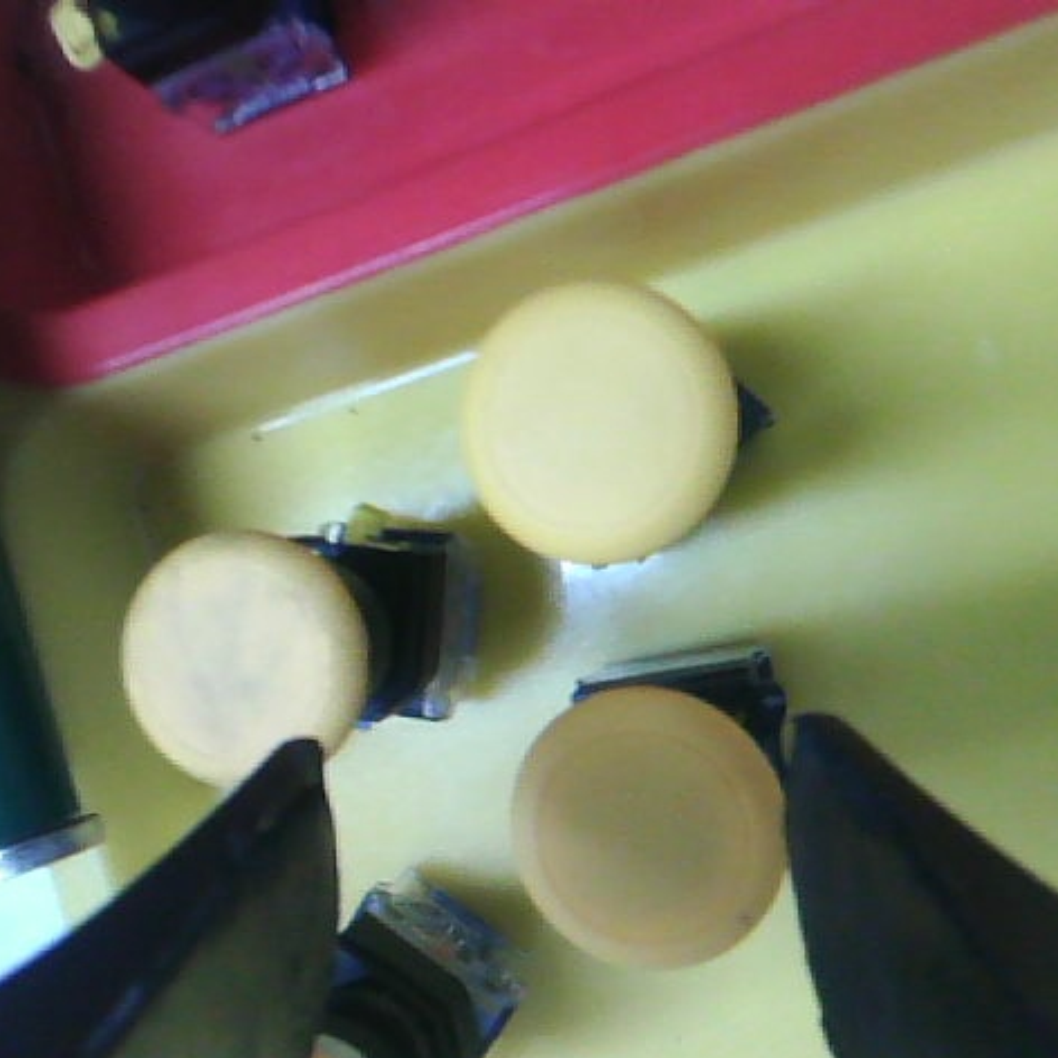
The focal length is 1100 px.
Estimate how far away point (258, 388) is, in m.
0.236
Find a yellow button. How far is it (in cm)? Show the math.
Location: (597, 413)
Edges: (599, 283), (599, 563)
Apparent span = 563 − 283 = 280 px
True span ≈ 4.0 cm
Depth = focal length × true span / apparent span = 1100 × 4.0 / 280 = 15.7 cm
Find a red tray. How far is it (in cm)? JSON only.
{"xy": [95, 234], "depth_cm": 25.5}
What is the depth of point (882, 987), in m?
0.089
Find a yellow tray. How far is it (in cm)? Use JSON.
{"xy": [987, 279], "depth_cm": 21.5}
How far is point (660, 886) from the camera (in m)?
0.154
